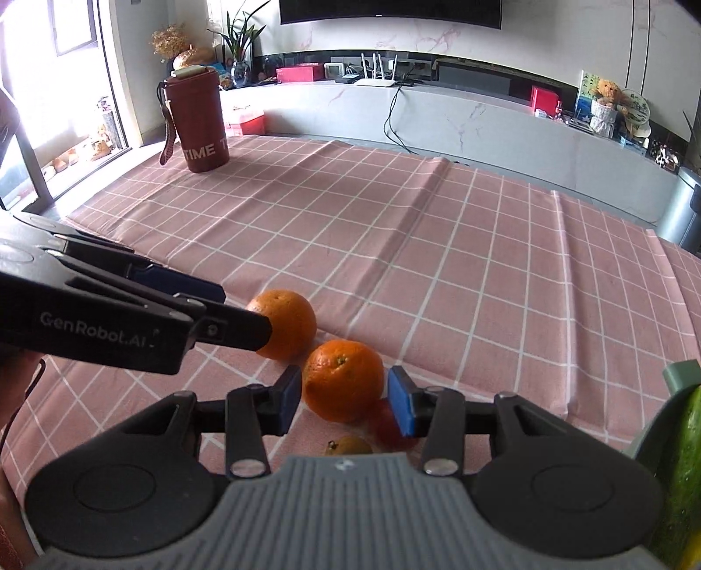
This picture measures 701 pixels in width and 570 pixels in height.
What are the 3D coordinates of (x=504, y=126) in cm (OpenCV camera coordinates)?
(74.0, -78.5, 125.1)

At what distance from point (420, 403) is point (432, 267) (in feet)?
0.614

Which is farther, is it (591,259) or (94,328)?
(591,259)

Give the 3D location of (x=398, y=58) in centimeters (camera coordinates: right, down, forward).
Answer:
(28.8, -129.2, 144.0)

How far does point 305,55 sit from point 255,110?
479 millimetres

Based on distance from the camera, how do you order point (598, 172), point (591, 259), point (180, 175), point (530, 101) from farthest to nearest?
point (530, 101) → point (598, 172) → point (180, 175) → point (591, 259)

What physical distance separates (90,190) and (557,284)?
241.5 cm

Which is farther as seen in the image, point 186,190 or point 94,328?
point 186,190

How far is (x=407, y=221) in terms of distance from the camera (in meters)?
0.318

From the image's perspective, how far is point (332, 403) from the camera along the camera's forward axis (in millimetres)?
161

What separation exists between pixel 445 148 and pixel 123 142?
2.516 m

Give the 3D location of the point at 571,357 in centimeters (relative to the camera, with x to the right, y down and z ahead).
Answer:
(16.2, 4.4, 19.3)

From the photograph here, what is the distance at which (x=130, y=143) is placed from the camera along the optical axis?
6.894 feet

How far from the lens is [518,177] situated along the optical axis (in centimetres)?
133.4

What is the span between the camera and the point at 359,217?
33.0 centimetres

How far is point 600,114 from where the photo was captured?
1.042 meters

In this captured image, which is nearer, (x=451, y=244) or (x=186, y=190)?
(x=451, y=244)

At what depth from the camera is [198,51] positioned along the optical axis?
64.51 inches

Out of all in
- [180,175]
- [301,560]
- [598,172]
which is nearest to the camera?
[301,560]

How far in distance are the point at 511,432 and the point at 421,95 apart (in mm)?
1637

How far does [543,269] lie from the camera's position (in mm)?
266

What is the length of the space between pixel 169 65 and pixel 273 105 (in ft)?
3.573

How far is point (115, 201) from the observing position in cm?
41.7
